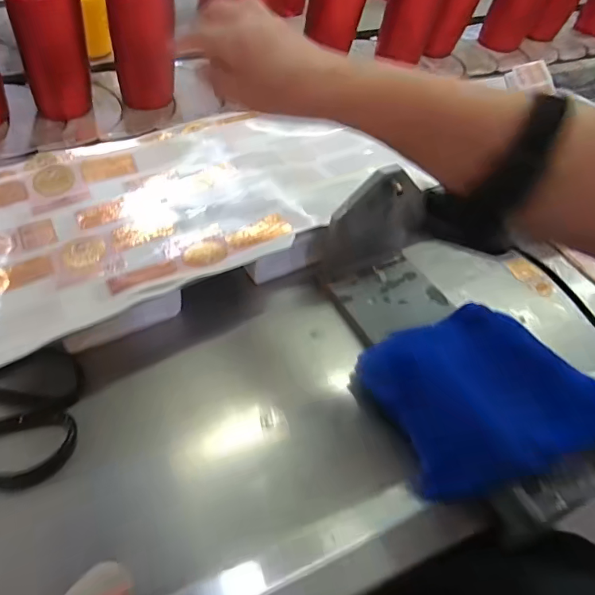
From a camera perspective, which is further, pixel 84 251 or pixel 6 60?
pixel 6 60

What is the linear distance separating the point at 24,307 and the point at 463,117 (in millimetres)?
345

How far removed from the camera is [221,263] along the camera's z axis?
1.325 ft

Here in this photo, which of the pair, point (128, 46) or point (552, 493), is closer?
point (552, 493)

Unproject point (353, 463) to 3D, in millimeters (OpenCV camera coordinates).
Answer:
(56, 181, 586)

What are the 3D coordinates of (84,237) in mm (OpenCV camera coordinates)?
(-206, -58, 406)

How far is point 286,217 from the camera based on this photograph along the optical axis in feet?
1.458

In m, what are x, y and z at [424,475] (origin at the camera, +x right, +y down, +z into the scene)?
(0.087, 0.124, 0.385)

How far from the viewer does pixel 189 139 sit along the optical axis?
0.502 m

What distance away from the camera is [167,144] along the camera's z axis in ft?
1.618

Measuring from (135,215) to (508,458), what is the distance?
361mm

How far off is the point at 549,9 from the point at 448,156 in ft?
2.645

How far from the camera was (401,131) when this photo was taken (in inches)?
11.22

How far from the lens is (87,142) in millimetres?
514

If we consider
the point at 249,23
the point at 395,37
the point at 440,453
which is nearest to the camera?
the point at 249,23

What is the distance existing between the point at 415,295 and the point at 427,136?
0.720ft

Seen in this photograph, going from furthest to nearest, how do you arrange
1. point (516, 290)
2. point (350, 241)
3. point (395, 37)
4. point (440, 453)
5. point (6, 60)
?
point (395, 37) > point (6, 60) > point (516, 290) > point (350, 241) > point (440, 453)

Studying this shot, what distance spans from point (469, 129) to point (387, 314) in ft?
0.734

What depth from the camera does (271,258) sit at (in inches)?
17.79

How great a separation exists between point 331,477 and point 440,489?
0.227m

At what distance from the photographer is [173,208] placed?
0.442 meters

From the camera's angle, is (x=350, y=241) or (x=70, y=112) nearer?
(x=350, y=241)

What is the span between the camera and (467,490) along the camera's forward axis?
36.9 cm
